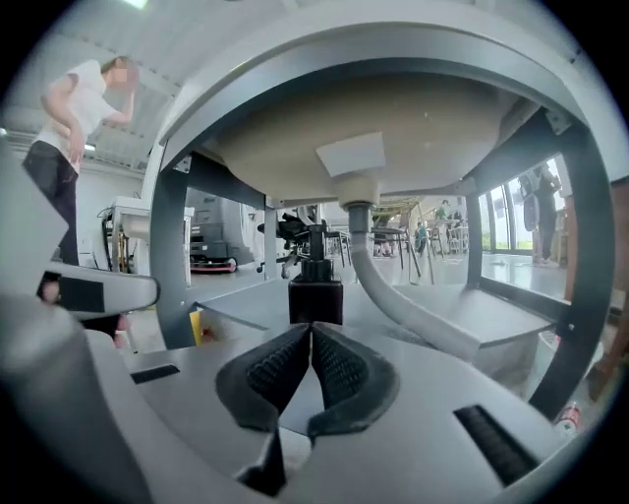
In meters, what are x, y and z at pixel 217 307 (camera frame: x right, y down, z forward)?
(-0.181, 0.110, 0.242)

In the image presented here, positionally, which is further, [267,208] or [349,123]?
[267,208]

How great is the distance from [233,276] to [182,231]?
1.09 meters

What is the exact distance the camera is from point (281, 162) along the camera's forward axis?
19.8 centimetres

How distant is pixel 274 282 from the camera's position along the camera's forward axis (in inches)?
18.70

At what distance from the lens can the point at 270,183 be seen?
26.1cm

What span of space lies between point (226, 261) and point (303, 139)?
4.581 ft

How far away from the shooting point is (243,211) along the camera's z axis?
160.5 centimetres

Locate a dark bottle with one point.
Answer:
(315, 296)

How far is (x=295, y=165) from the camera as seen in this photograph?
0.661ft

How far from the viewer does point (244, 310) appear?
0.24 metres

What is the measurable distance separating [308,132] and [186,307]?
35.6 centimetres

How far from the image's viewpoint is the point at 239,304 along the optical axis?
0.27 m

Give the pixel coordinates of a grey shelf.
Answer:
[492, 310]

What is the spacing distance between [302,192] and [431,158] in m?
0.23

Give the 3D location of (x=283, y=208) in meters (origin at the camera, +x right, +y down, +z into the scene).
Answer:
(-0.106, -0.146, 0.506)

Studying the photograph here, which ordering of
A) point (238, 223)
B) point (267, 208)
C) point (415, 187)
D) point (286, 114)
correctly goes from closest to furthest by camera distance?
point (286, 114)
point (415, 187)
point (267, 208)
point (238, 223)

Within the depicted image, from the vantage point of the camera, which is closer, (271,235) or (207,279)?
(271,235)

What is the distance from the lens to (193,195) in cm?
120.2

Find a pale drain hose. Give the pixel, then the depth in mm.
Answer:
[378,293], 201 mm
